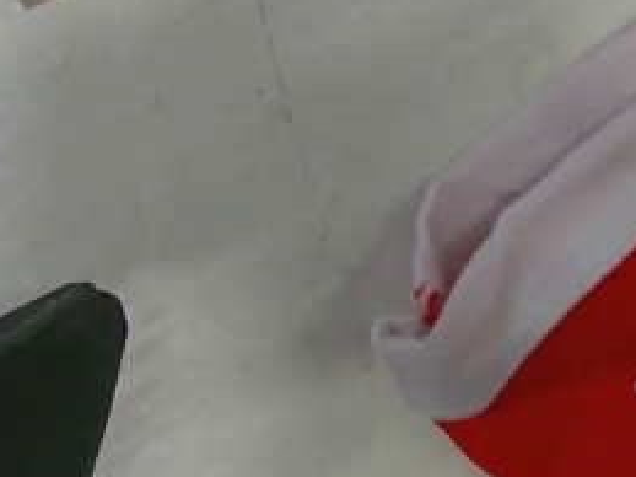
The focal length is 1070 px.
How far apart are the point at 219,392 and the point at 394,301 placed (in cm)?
3.2

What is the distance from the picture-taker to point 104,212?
0.552ft

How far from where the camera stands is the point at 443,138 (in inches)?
6.59

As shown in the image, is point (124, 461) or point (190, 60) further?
point (124, 461)

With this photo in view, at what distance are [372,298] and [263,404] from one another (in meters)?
0.026

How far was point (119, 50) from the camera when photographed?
0.160 metres

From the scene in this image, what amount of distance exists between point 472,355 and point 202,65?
0.062 metres

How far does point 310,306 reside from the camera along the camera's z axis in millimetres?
176

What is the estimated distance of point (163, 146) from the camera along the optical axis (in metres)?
0.165

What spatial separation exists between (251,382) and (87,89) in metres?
0.055

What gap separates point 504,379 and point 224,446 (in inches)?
1.93

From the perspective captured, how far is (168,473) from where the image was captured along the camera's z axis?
0.608ft

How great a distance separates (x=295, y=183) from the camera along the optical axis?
0.169 metres

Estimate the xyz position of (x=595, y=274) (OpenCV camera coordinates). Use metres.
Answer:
(0.046, 0.006, 0.170)

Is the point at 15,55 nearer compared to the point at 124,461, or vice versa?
the point at 15,55

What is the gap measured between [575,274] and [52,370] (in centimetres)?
8.3

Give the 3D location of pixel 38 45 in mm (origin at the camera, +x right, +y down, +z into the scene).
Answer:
(-40, -28, 159)

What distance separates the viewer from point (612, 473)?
179 mm

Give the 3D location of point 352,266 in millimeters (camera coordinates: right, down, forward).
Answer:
(6, 5, 174)

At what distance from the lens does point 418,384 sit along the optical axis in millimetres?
172
